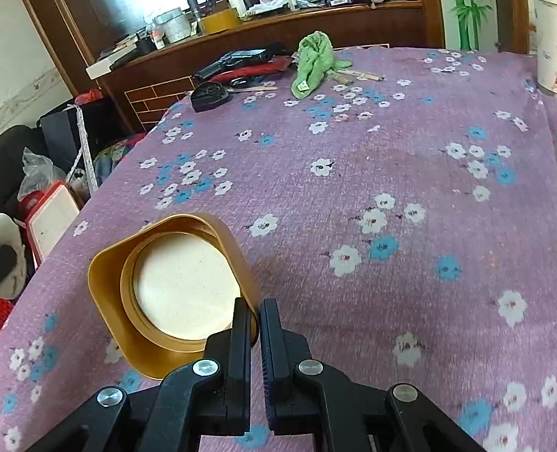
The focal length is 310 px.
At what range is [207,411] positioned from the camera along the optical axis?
6.1cm

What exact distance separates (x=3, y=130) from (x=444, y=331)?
173.4cm

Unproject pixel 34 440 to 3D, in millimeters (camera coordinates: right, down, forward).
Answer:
(-205, 190, 149)

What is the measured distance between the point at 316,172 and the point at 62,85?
1700 mm

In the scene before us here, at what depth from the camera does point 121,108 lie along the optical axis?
3.676 ft

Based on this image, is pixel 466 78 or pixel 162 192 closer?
pixel 162 192

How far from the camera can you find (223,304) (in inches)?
4.71

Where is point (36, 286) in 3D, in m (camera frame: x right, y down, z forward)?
(-0.298, 0.077, 0.286)

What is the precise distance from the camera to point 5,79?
0.926 m

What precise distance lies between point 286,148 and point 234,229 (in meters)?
0.128

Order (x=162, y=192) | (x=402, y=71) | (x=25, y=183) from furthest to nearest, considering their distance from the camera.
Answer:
(x=25, y=183) > (x=402, y=71) > (x=162, y=192)

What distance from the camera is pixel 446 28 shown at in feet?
2.003

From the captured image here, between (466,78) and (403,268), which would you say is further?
(466,78)

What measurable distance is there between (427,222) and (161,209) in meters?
0.269

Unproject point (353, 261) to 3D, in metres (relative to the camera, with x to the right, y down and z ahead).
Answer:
(0.056, 0.026, 0.220)

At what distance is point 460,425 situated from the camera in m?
0.121

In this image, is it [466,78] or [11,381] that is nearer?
[11,381]

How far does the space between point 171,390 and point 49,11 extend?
1669 millimetres

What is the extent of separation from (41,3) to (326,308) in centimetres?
166.8

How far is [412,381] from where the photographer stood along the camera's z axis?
150mm

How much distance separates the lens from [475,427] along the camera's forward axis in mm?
117

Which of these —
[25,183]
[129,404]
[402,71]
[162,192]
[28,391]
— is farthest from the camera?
[25,183]

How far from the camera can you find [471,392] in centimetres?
13.2
